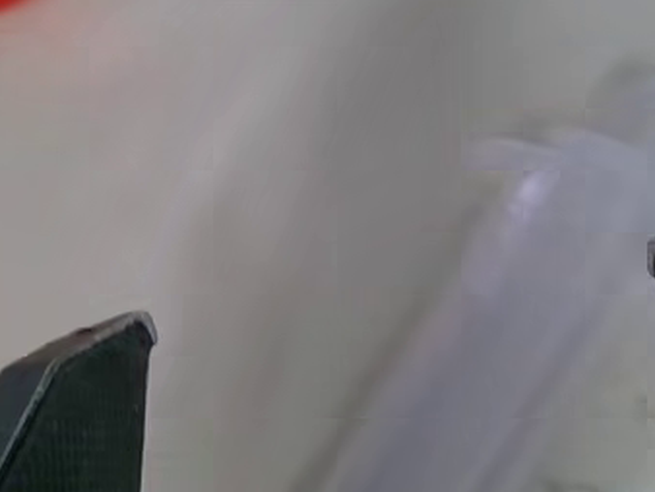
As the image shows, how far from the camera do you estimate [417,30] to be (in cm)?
17.6

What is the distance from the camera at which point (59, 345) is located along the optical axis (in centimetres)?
8.7

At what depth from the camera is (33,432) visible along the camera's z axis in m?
0.070

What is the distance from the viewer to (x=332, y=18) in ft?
0.587

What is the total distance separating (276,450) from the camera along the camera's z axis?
14.6 centimetres

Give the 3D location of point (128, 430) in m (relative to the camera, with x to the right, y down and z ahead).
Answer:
(-0.024, 0.023, 0.092)

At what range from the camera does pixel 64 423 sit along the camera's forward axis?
0.076m

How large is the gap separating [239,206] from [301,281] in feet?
0.074

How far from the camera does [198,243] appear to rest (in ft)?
0.543

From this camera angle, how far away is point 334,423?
0.147 meters

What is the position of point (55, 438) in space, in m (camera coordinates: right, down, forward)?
(-0.026, 0.019, 0.074)
